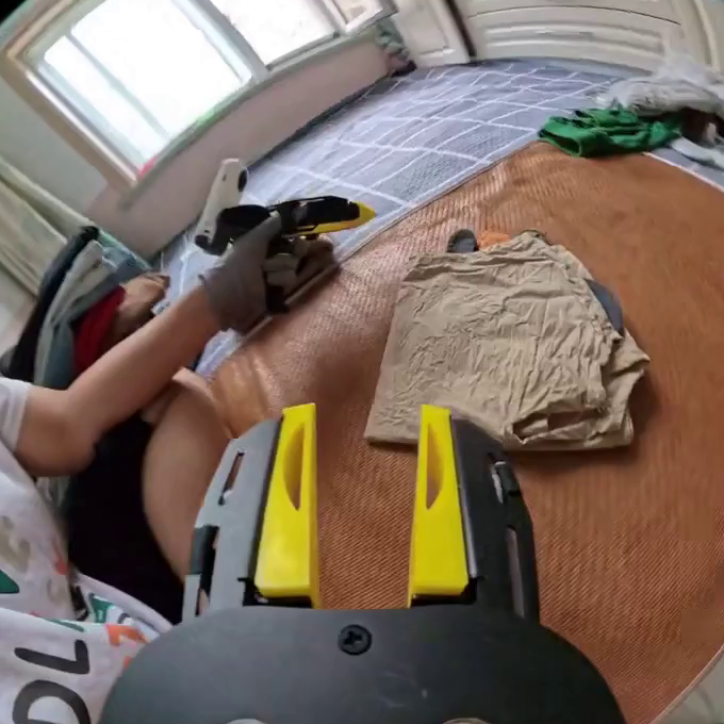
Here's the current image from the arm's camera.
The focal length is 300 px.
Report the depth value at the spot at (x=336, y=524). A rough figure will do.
278 mm

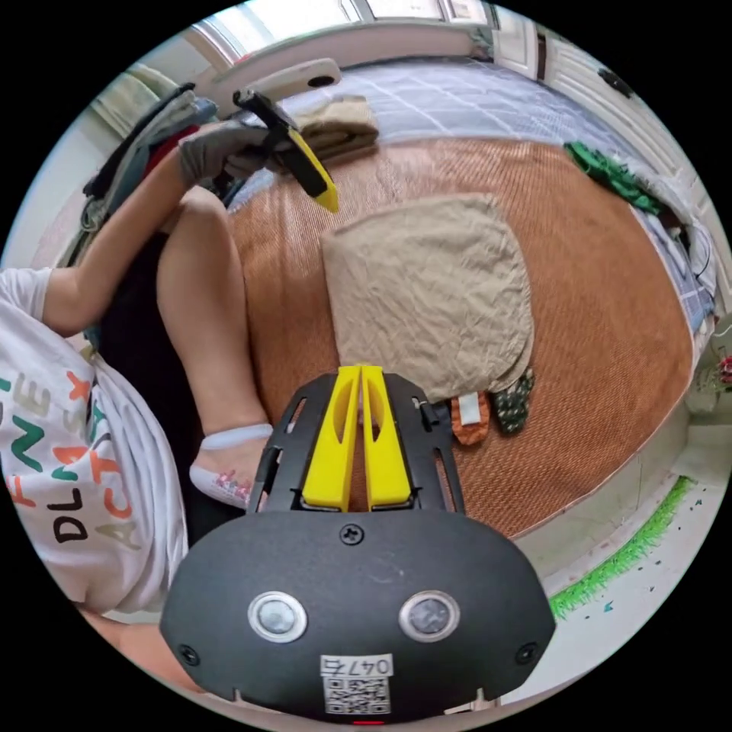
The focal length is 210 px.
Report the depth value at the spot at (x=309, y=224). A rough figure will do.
301 mm

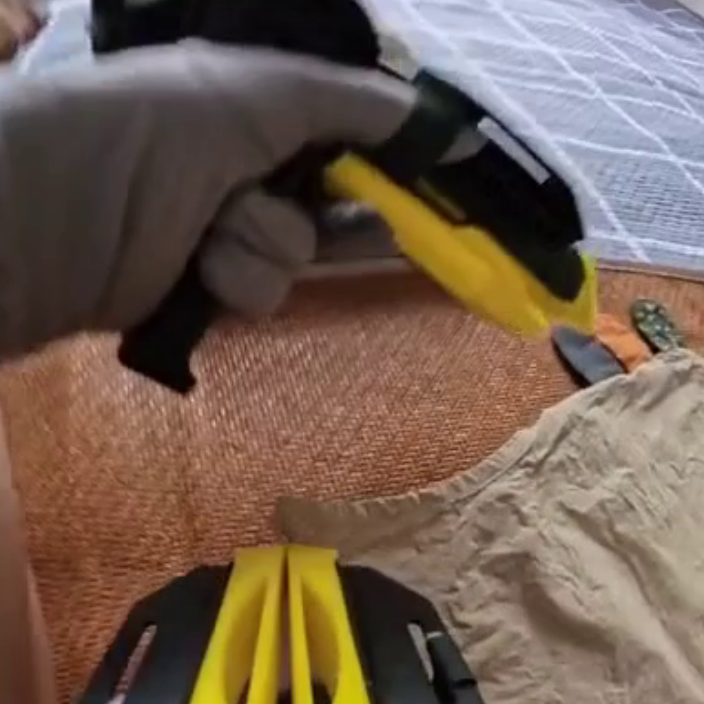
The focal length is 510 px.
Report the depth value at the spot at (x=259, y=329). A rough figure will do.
356 mm

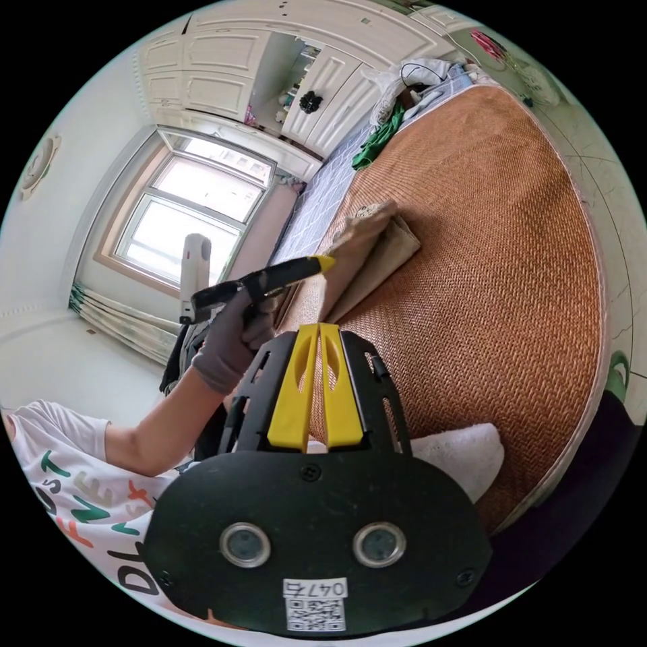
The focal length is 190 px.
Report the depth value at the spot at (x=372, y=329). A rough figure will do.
267 mm

